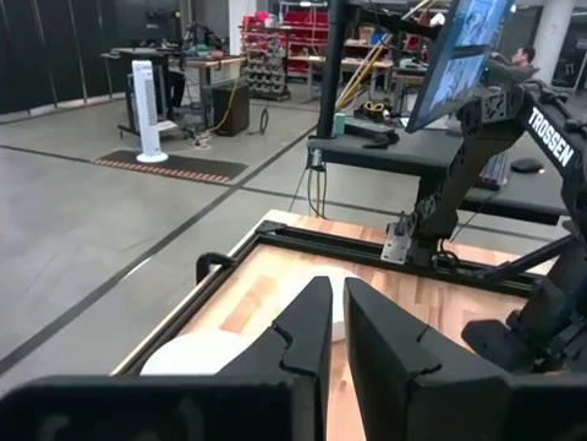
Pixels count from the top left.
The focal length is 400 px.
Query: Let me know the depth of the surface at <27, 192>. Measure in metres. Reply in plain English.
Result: The estimated depth of the surface at <27, 192> from the camera is 3.270 metres.
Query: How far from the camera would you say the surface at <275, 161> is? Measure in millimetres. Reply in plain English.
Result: From the viewpoint of this photo, the surface at <275, 161> is 4212 millimetres away.
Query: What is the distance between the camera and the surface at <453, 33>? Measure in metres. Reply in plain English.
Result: The distance from the camera to the surface at <453, 33> is 0.935 metres.
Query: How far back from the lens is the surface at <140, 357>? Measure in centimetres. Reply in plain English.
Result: The distance from the camera to the surface at <140, 357> is 60.8 centimetres.
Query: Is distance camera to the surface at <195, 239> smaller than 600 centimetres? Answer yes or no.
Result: yes
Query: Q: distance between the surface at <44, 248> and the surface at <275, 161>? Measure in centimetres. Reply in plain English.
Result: The estimated distance from the surface at <275, 161> to the surface at <44, 248> is 231.7 centimetres.
